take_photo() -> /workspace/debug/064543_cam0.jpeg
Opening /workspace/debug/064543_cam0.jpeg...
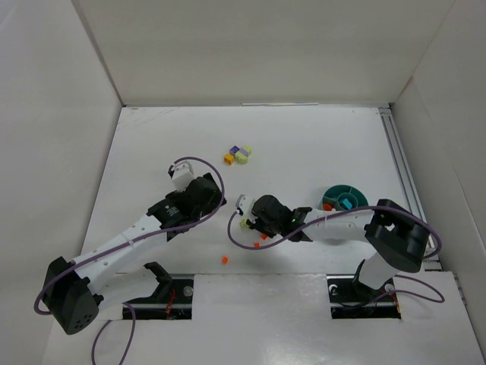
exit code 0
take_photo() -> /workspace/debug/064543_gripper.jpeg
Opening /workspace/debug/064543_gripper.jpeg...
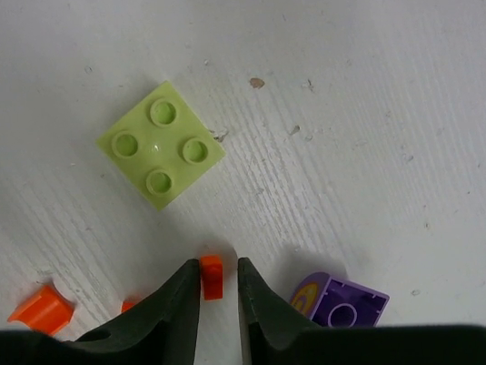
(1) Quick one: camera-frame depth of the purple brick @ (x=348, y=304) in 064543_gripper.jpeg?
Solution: 14.7 cm
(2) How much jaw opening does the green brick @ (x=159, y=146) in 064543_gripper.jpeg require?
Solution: 3.1 cm
